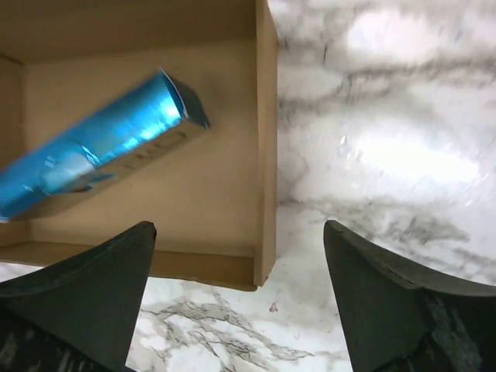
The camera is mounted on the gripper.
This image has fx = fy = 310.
Input: Which side of the frame should the arm head for if it wants to touch the box near (73, 53): right or left?
Output: left
Input: Does moving the blue carton near (156, 118) to the image centre require decreasing its x-coordinate?
Output: no
